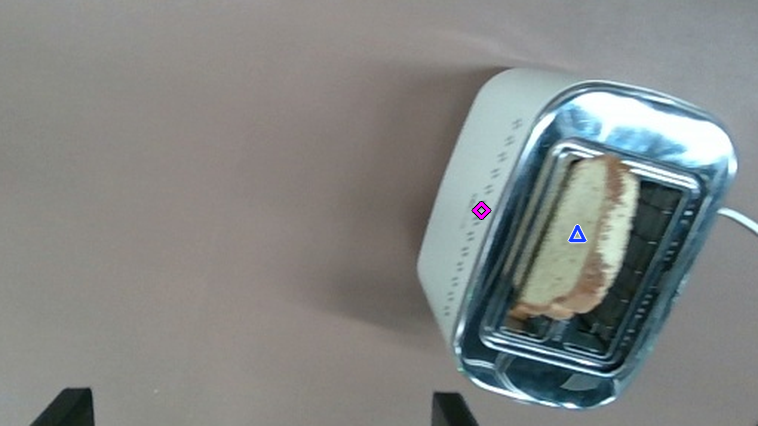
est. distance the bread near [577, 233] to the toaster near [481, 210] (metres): 0.087
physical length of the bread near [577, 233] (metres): 0.108
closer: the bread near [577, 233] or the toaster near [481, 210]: bread
